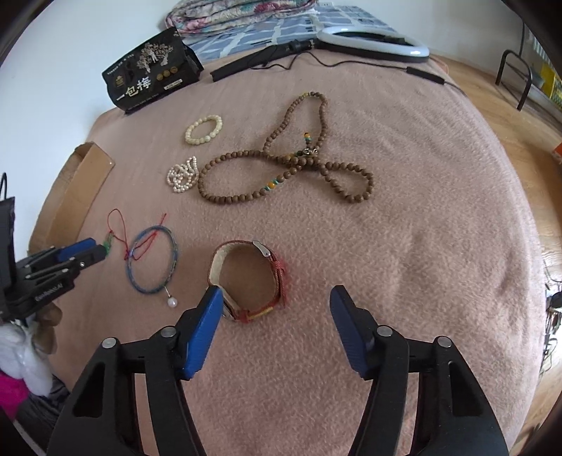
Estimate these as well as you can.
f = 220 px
**For my depth test, please say which of the surface at (299, 145) and the surface at (202, 113) is the farther object.**
The surface at (202, 113)

**Range to the watch located at (252, 281)?**
6.3 in

**What is the true 3D distance from the surface at (449, 262) to the watch located at (252, 281)?**
6.1 in

**Is the surface at (449, 262) set back farther from the camera than the surface at (348, 413)? (yes/no)**
Yes

**which is nearer, the surface at (318, 161) or the surface at (253, 395)**
The surface at (253, 395)

**what is distance between the surface at (202, 113) and the surface at (348, 413)**
15.4 in

**Is the gap between the camera and the surface at (319, 352) smaller than 3.7 in? (yes/no)**
No

